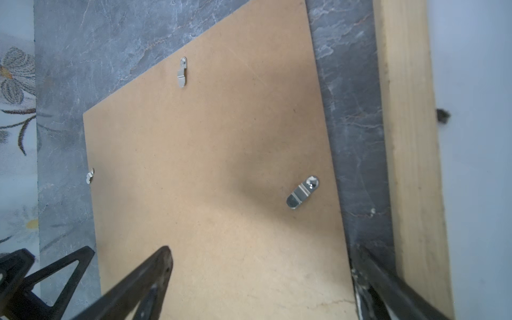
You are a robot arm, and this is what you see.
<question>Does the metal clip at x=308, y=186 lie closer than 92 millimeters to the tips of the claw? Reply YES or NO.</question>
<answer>YES</answer>
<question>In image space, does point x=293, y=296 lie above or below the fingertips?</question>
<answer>below</answer>
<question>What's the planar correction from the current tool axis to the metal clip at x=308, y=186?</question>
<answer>right 28 millimeters / up 25 millimeters</answer>
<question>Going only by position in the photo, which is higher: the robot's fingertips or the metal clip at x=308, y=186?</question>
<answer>the metal clip at x=308, y=186</answer>
